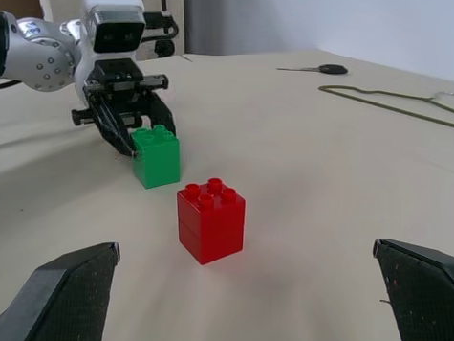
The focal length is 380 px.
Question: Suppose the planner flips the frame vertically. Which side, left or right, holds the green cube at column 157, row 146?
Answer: left

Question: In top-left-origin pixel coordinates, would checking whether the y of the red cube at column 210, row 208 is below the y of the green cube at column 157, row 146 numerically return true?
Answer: no

